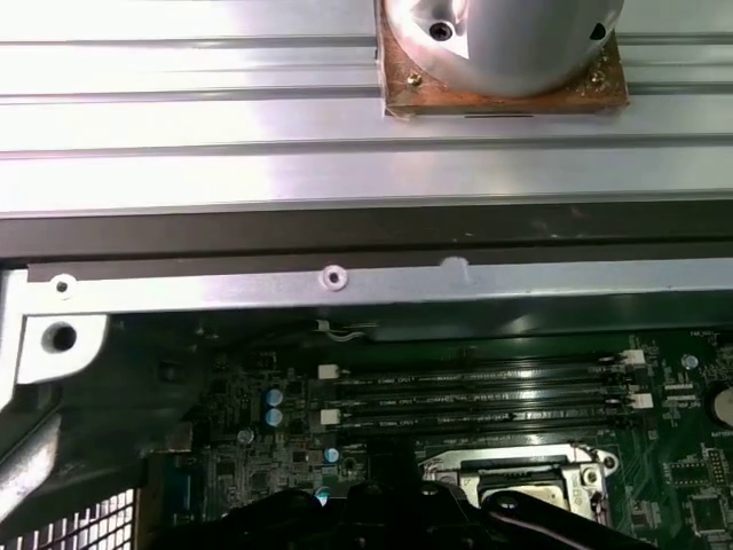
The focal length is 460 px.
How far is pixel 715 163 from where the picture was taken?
288 millimetres

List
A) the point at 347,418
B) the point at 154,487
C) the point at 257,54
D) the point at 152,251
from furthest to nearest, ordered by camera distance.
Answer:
the point at 257,54, the point at 347,418, the point at 154,487, the point at 152,251

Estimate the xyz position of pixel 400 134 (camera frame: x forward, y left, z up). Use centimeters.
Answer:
(28.5, -2.3, 9.1)

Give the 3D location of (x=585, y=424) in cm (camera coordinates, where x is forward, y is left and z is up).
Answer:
(22.3, -11.0, -7.2)

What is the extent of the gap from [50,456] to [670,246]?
0.435 feet

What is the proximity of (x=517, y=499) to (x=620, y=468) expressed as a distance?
149 millimetres

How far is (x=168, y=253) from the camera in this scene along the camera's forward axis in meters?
0.085

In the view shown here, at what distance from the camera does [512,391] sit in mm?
226

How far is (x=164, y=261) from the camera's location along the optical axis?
8.6 cm

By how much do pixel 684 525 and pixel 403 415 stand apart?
143 millimetres

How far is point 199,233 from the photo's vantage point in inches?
3.40

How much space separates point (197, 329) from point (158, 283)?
7.9cm

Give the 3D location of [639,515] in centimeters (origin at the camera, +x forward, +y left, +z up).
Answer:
(21.5, -13.2, -11.3)

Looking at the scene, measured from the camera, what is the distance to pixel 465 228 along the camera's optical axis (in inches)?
3.44

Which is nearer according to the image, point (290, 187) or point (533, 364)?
point (533, 364)

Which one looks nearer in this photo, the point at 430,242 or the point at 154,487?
the point at 430,242

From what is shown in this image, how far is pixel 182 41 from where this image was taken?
0.297 metres

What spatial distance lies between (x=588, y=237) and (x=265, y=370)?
0.572 ft

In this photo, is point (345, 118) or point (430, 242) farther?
point (345, 118)

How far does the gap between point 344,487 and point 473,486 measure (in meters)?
0.060

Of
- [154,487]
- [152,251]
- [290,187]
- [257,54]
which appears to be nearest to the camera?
[152,251]

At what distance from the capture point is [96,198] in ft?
0.876

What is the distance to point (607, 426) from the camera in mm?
223
